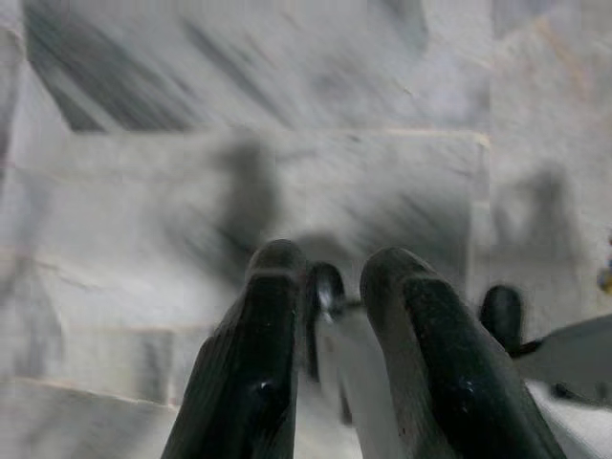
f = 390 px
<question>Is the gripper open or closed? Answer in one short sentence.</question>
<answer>The gripper is partly open, with a gap between its fingers.</answer>
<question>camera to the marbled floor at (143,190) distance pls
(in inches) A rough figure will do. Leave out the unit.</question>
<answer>25</answer>
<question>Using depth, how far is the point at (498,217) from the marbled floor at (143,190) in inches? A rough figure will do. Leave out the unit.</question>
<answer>23</answer>
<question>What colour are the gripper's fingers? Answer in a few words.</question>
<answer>Black or very dark</answer>
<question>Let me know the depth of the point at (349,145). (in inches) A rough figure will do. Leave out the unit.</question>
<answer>25</answer>
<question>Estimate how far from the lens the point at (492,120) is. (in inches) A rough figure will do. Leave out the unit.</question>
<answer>26</answer>
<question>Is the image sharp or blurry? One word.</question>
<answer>Blurry</answer>
